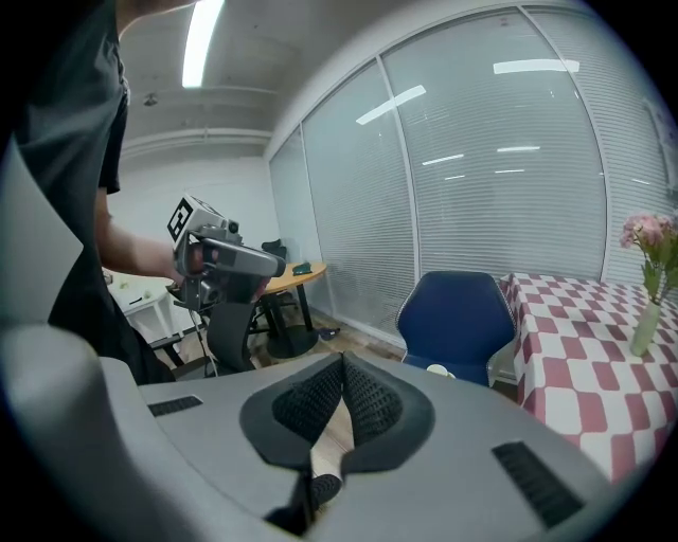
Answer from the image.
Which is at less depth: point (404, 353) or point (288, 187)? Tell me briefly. Closer: point (404, 353)
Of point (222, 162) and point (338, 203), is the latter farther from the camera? no
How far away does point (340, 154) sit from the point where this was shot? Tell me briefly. 4.0 feet from the camera.
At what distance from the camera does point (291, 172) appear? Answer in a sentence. Its depth is about 6.0 feet.
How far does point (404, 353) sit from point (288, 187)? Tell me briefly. 7.7 feet or so.
